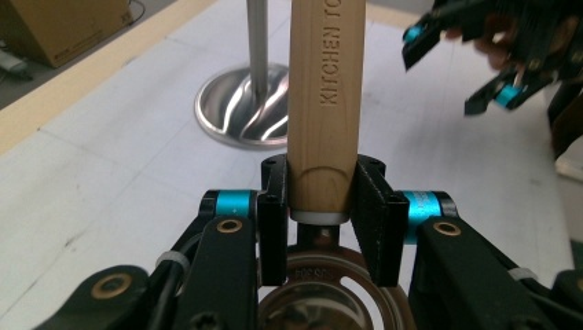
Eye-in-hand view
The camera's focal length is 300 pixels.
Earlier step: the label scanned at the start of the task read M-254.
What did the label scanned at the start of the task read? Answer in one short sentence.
The label read M-254.
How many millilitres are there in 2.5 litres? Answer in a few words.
2,500 millilitres
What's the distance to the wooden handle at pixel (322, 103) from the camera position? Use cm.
The camera is 8.2 cm from the wooden handle at pixel (322, 103).
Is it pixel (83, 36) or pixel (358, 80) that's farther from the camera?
Pixel (83, 36) is farther.
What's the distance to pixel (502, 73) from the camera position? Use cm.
Close to 21.1 cm.
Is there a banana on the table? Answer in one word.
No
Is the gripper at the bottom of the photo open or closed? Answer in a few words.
Closed around a handle
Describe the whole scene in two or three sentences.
A black gripper with teal parts holds a kitchen utensil by its wooden handle above a white work surface. Behind it is a metal stand with a round, shiny base, and a second, similar gripper is at the upper right. A cardboard box is in the background at the upper left.
